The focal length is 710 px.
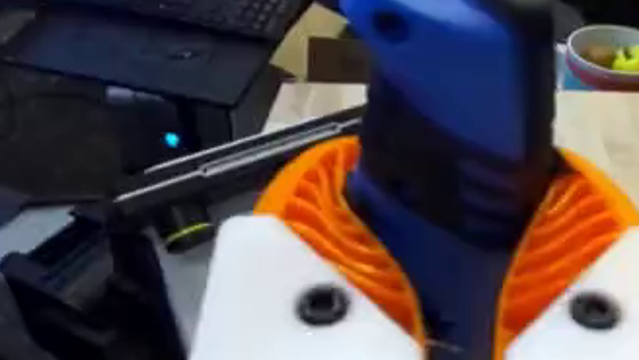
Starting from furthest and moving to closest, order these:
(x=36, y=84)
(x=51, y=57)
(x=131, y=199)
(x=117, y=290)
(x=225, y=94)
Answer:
(x=36, y=84) > (x=51, y=57) > (x=225, y=94) > (x=117, y=290) > (x=131, y=199)

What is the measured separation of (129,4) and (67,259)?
0.776 m

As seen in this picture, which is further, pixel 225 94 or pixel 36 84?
pixel 36 84

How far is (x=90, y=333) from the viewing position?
390 mm

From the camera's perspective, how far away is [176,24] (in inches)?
43.28

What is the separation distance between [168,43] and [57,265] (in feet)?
2.307

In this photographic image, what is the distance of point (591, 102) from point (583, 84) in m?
0.075

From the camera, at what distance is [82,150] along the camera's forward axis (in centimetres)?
249.4

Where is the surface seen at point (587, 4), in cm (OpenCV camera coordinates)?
(98.5, -64.7, 248.0)

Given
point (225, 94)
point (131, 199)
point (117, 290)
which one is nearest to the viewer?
point (131, 199)

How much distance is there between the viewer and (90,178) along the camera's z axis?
2.368 metres

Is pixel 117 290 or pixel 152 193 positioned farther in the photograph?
pixel 117 290

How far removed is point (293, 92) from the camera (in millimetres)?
941

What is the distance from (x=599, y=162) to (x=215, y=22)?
0.592m

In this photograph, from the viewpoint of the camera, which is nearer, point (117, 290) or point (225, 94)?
point (117, 290)

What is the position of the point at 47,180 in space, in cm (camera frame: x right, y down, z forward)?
(-81.6, -0.8, 238.1)

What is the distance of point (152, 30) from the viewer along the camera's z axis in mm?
1103

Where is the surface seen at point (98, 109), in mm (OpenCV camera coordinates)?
(-768, -256, 2695)

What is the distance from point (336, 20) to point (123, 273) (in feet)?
3.182

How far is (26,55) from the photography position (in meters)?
1.099

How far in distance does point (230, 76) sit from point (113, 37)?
0.215m

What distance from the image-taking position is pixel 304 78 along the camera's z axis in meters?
1.156

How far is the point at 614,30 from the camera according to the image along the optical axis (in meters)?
0.996
